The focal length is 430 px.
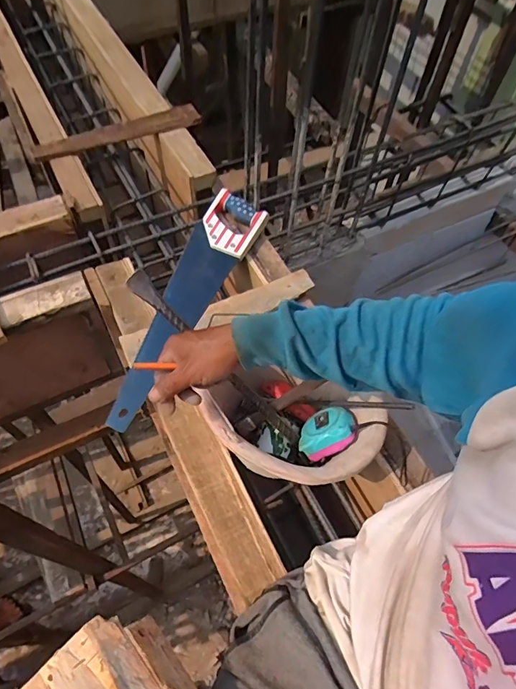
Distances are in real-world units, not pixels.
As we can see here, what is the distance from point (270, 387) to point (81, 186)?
0.652m

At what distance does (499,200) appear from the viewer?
1.715 metres

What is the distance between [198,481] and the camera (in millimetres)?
636

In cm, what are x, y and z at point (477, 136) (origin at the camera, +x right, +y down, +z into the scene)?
(62.6, -58.4, 134.0)

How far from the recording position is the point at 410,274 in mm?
1646

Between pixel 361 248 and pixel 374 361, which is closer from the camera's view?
pixel 374 361

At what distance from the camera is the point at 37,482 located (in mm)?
2006

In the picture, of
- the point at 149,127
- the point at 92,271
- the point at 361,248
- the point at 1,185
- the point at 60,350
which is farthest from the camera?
the point at 1,185

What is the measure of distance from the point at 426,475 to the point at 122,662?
1.625 ft

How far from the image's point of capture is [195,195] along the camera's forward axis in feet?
3.488

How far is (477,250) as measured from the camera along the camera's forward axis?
1654 mm

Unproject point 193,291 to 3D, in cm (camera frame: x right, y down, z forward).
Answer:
(-12.2, -9.4, 81.5)

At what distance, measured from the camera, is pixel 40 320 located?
791 millimetres

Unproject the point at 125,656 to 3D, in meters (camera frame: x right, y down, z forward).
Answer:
(-0.131, 0.308, 0.385)

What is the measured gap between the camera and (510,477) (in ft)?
0.800

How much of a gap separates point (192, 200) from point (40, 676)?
3.118ft

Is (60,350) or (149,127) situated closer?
(60,350)

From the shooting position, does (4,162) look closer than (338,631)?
No

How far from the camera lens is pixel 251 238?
87.3cm

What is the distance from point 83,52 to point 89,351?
1158mm

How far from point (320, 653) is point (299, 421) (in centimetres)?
34.0

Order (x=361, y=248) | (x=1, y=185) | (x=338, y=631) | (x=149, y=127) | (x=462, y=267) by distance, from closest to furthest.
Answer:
(x=338, y=631) < (x=149, y=127) < (x=361, y=248) < (x=1, y=185) < (x=462, y=267)

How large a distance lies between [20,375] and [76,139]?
0.573 metres
